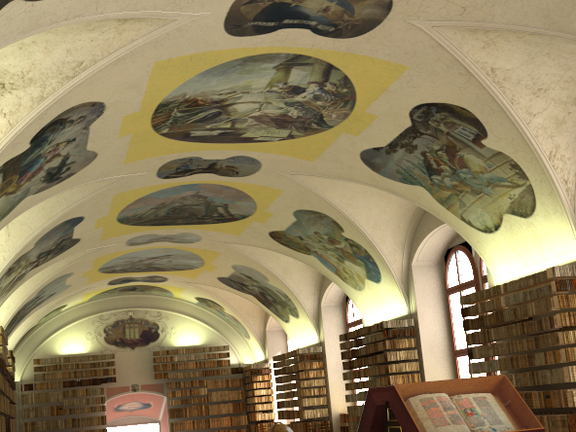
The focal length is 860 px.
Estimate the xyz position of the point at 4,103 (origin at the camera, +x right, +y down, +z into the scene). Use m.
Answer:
(-4.02, -1.59, 12.28)

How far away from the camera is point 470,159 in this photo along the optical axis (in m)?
16.6

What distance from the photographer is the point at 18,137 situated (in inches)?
505

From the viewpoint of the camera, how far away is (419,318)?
2261 cm

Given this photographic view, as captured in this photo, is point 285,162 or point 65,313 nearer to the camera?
point 285,162

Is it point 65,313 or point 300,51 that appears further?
point 65,313

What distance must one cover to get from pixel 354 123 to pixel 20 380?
2469 centimetres

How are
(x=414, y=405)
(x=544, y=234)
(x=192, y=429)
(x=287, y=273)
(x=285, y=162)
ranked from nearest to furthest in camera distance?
(x=414, y=405), (x=544, y=234), (x=285, y=162), (x=287, y=273), (x=192, y=429)

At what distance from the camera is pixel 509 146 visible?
15.6m

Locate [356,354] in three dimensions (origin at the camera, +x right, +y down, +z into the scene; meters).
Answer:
(1.94, 3.93, 24.31)

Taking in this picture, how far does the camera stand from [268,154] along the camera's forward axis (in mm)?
19274

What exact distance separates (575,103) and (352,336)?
11.6m

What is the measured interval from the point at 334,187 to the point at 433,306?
4487mm

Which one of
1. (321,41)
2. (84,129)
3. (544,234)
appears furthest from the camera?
(544,234)

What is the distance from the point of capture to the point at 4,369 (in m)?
24.2

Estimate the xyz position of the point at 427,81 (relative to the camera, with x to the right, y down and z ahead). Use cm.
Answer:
(236, -227, 1478)

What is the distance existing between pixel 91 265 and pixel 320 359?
850 centimetres

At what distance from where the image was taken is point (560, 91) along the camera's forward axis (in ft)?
47.7

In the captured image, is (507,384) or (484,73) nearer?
(507,384)

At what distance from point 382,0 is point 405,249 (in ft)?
36.8

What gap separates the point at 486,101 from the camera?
14.8 meters

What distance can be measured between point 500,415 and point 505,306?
8.85 metres

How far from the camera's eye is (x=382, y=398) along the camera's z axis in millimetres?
9048
